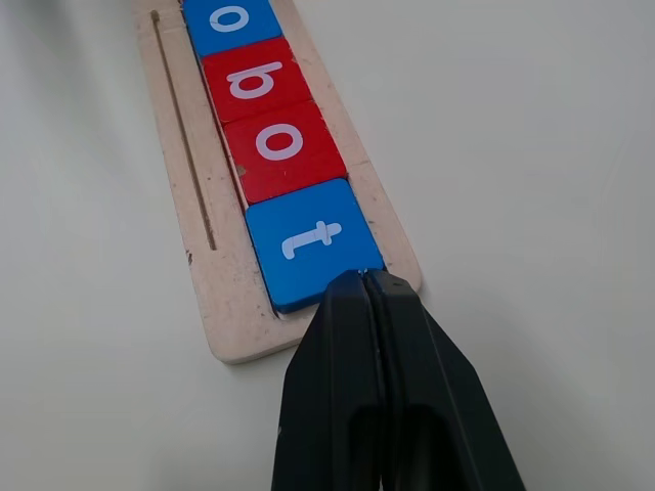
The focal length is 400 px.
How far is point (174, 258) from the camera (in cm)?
11.8
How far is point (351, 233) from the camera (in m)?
0.112
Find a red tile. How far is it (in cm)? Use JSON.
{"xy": [282, 148], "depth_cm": 12.4}
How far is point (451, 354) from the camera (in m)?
0.069
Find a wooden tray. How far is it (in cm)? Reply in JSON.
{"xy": [244, 329], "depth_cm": 10.3}
